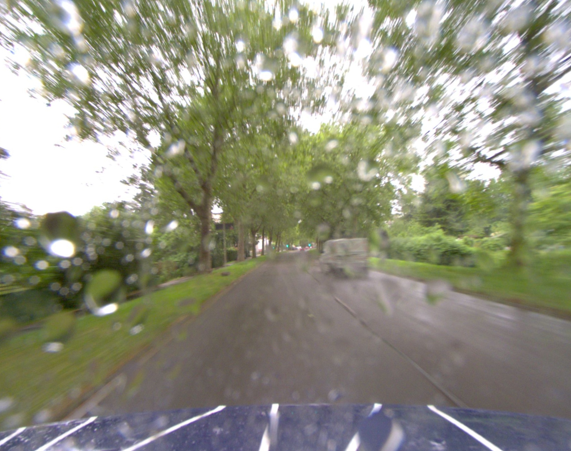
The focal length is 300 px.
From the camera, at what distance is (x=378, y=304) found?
25.9 ft

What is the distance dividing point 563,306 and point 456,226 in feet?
193

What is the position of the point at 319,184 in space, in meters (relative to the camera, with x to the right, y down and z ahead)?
(4.32, -5.11, 39.88)

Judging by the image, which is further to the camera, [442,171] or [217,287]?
[442,171]

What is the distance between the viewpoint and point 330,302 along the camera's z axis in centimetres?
837

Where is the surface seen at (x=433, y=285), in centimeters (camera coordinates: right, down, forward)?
(523, 216, 1084)

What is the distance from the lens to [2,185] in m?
9.70

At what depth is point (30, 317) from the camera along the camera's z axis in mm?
12609

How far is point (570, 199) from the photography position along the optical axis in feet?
69.7

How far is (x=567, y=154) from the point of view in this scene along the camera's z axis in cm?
1750

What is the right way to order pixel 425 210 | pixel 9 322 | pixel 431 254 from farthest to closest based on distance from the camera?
pixel 425 210 > pixel 431 254 > pixel 9 322

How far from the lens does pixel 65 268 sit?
1458 cm

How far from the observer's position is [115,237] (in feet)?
50.6

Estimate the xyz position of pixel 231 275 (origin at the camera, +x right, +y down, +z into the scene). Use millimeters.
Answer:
(-3080, 2843, 16717)

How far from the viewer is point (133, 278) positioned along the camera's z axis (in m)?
17.3

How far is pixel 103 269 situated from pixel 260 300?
1185 centimetres

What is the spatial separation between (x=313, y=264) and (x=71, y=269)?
15802 mm

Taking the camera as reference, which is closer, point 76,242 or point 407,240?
point 76,242

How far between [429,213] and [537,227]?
39771 millimetres

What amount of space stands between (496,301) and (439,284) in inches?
113

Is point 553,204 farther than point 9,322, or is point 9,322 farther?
point 553,204

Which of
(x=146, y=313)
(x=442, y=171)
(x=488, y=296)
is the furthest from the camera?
(x=442, y=171)

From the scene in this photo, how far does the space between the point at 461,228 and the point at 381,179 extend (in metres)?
32.4
